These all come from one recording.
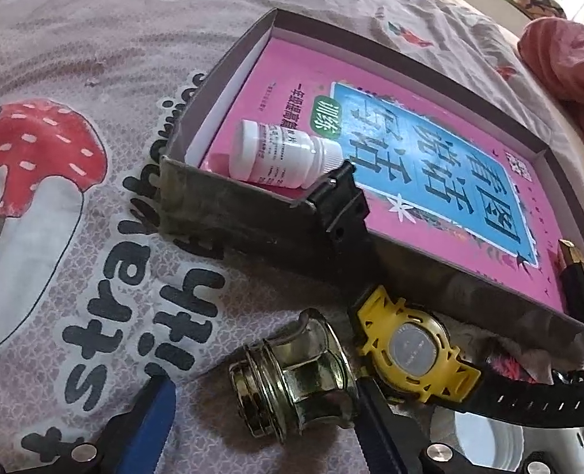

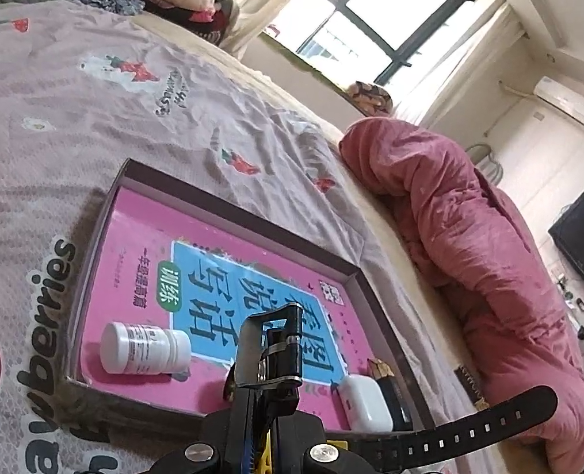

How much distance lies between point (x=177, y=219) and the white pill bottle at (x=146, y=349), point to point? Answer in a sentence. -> I'd say 6.9in.
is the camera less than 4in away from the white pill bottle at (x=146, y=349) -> no
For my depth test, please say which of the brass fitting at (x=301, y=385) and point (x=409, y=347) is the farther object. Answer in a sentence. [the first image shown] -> I'd go with point (x=409, y=347).
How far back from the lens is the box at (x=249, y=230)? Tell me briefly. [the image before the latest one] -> Roughly 5.4in from the viewpoint.
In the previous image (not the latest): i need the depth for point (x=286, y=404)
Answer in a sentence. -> That's 3.8in.
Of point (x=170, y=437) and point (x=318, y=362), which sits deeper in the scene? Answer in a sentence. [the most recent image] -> Point (x=318, y=362) lies farther out.
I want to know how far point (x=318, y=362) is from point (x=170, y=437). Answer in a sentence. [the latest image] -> I'd say 6.3in.
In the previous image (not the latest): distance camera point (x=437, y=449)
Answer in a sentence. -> Its depth is about 2.8in.
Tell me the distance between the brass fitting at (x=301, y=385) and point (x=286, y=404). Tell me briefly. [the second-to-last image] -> Estimated: 0.3in.
